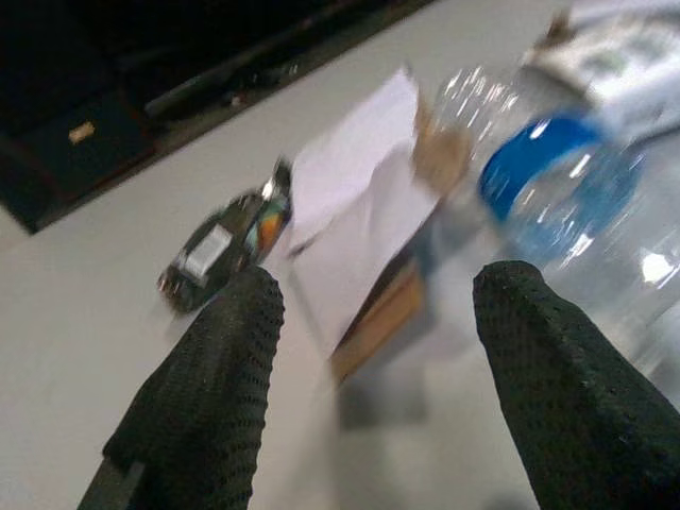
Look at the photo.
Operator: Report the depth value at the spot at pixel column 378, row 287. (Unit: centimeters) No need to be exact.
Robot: 17 centimeters.
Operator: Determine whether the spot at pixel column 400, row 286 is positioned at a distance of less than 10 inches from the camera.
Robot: Yes.
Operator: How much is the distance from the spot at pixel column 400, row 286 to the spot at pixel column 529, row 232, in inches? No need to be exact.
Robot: 2 inches.
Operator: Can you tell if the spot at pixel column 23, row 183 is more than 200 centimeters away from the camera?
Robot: No.
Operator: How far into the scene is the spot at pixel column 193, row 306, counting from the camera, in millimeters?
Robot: 231 millimeters.
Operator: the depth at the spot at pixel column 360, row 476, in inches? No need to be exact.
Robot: 5 inches.
